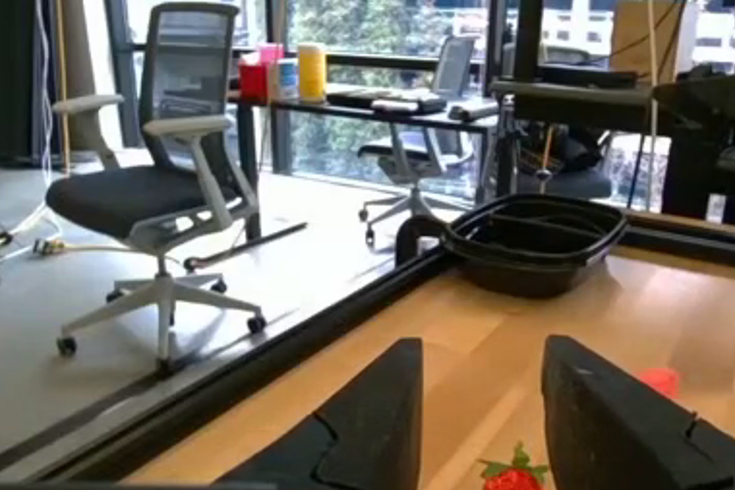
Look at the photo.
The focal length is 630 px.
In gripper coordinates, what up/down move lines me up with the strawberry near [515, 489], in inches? 6.2 inches down
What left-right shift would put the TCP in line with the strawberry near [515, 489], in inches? 1.2 inches to the right
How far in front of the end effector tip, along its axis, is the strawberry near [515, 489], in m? Roughly 0.154 metres
